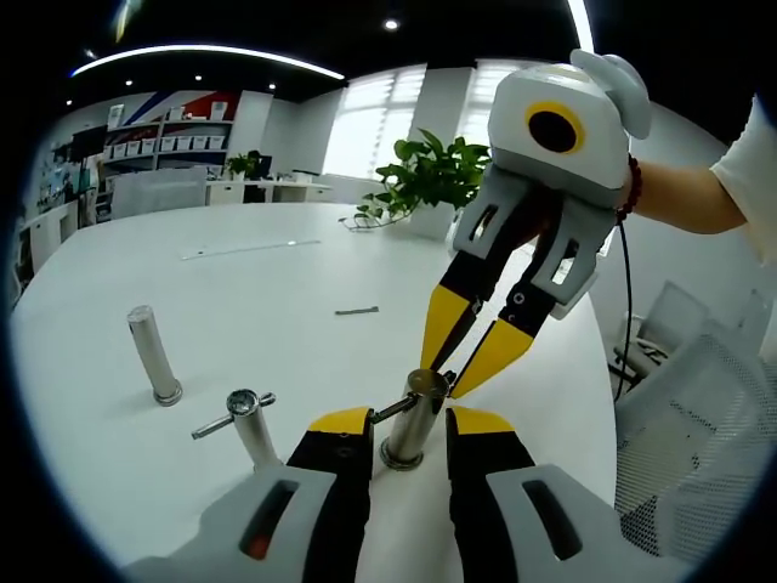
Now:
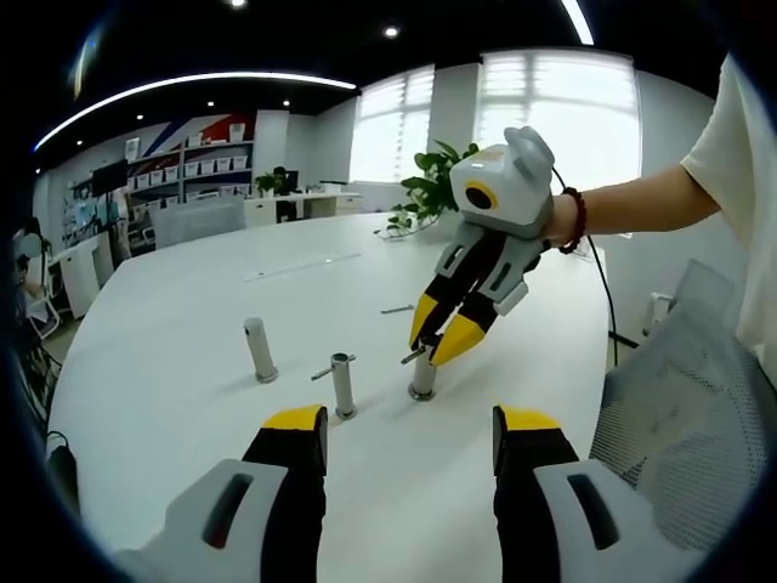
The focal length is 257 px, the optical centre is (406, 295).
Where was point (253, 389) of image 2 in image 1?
[147, 413]
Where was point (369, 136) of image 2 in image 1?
[349, 129]
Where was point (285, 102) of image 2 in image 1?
[271, 85]
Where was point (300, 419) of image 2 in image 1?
on the gripper
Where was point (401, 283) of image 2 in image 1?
[362, 279]
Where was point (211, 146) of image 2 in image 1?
[191, 122]
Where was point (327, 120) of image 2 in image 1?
[309, 109]
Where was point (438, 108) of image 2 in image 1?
[424, 108]
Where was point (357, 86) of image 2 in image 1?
[345, 77]
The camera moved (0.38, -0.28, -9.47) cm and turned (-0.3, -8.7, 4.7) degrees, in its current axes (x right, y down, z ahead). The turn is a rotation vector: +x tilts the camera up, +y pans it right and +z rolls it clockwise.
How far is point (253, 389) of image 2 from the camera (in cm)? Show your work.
In image 1: (147, 413)
Lens distortion: too large to triangulate
Depth by eye: about 20.8 cm
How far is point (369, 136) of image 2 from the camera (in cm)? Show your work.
In image 1: (349, 129)
Lens distortion: too large to triangulate
Depth by eye: about 361.9 cm
